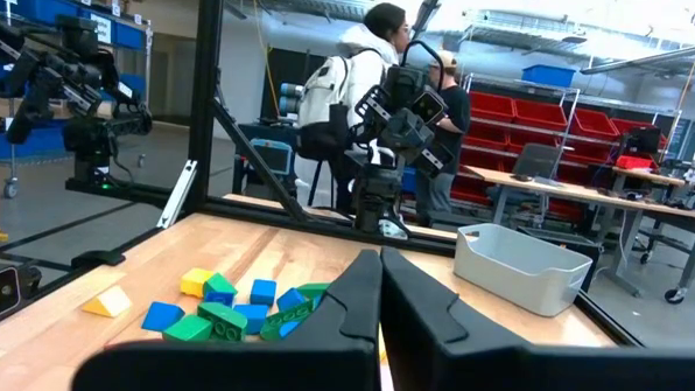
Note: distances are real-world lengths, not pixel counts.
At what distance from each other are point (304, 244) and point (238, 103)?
3.82 meters

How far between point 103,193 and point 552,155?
295.9 centimetres

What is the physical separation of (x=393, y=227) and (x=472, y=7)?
11.469 feet

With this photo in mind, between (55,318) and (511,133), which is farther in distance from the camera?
(511,133)

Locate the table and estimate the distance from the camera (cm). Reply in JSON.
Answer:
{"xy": [222, 250], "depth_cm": 62.5}

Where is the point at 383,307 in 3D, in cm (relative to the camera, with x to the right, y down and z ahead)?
(0.8, 2.6, 8.8)

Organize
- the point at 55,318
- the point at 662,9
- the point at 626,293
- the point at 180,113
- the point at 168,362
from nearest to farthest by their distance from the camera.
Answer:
the point at 168,362, the point at 55,318, the point at 626,293, the point at 662,9, the point at 180,113

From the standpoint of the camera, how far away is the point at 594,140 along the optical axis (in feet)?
10.08

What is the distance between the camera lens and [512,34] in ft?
12.34

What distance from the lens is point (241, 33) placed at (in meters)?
4.11

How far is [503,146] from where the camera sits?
3.14 m

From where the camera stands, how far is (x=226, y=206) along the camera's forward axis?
823 millimetres

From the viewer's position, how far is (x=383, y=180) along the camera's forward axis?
747mm

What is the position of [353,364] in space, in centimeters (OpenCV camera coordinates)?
(0.1, 1.6, 3.5)

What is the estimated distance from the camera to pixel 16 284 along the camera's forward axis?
0.39 meters

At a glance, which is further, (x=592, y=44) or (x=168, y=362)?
(x=592, y=44)

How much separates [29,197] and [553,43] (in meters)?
4.73

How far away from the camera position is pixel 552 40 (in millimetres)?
3701
